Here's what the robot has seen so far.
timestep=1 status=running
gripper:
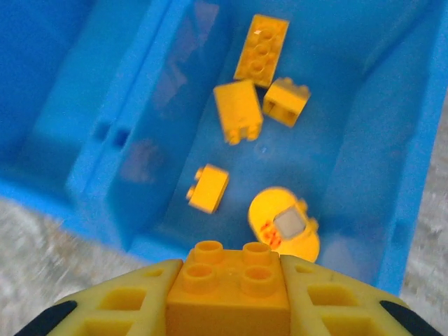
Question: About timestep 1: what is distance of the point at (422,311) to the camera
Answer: About 21.7 centimeters.

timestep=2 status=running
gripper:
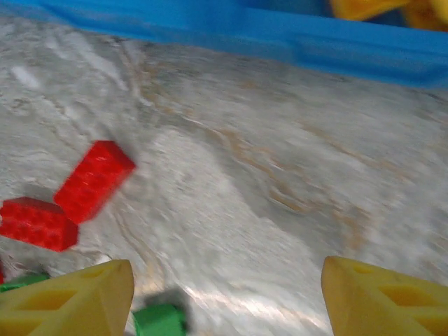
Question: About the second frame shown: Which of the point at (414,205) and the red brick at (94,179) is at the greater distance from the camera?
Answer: The red brick at (94,179).

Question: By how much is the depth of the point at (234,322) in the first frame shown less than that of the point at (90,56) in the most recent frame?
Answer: 15.4 centimeters.

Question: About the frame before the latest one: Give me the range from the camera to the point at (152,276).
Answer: About 7.8 centimeters.

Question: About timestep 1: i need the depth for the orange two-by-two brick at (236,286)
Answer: About 7.3 centimeters.

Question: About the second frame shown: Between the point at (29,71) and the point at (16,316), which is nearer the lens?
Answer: The point at (16,316).

